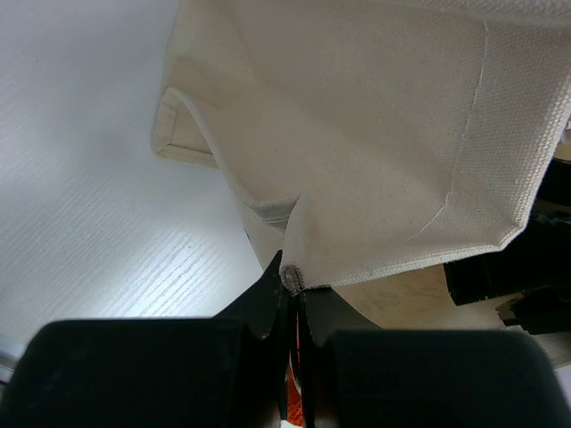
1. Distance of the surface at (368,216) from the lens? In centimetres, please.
13cm.
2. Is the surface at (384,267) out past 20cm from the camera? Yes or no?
no
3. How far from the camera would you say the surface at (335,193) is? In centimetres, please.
Somewhere near 15cm.
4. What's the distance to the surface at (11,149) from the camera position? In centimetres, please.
21cm from the camera.
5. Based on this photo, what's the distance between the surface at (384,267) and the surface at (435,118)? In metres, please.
0.05m
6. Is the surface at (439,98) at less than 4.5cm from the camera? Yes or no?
no
